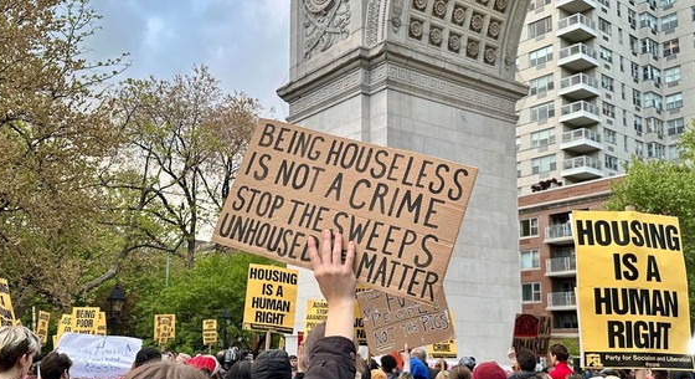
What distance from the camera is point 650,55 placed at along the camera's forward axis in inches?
2812

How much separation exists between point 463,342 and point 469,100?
6.27 m

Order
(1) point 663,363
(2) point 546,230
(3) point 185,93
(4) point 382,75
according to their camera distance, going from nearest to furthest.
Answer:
(1) point 663,363
(4) point 382,75
(3) point 185,93
(2) point 546,230

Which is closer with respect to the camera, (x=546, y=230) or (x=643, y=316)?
(x=643, y=316)

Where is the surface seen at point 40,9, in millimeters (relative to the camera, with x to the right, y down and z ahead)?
(-8423, -4936, 22453)

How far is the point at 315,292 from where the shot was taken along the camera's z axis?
20570 mm

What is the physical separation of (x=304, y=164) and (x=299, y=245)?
18.9 inches

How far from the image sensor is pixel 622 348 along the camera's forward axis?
6.56 meters

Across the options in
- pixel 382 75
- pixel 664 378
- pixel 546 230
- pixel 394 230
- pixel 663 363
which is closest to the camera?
pixel 394 230

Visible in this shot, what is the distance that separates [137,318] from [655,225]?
1645 inches

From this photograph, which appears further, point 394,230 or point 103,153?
point 103,153

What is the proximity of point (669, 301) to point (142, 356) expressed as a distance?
4.54 metres

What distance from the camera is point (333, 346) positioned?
99.1 inches

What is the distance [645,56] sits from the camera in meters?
71.3

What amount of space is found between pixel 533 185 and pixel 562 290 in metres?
10.3

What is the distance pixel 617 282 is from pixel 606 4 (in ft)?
222

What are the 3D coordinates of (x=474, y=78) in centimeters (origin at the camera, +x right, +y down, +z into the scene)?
(336, -292, 2159)

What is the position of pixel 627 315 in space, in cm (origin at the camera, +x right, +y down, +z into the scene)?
(226, 101, 664)

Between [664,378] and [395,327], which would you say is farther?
[664,378]

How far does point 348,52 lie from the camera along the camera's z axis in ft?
67.7

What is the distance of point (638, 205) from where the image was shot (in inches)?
1738

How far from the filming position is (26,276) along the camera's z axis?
21.3m

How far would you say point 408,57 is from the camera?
66.5 ft
